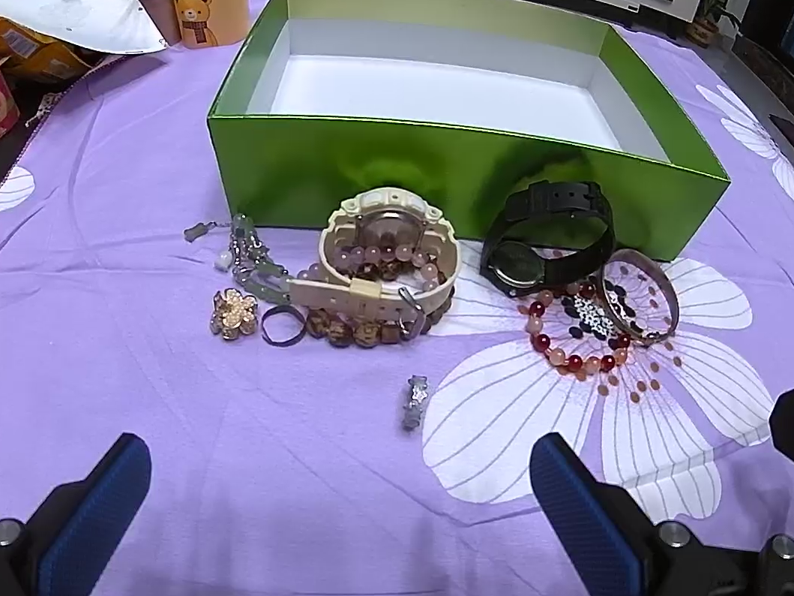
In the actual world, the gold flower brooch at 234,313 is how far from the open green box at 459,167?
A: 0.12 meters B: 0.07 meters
A
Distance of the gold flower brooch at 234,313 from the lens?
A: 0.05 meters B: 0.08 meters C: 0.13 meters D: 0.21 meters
D
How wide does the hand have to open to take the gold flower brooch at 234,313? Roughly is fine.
0.02 meters.
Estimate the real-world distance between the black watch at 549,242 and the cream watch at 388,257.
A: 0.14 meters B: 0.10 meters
B
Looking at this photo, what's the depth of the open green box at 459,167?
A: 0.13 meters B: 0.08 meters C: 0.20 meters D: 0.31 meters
C
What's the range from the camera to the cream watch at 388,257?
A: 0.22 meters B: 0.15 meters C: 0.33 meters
A
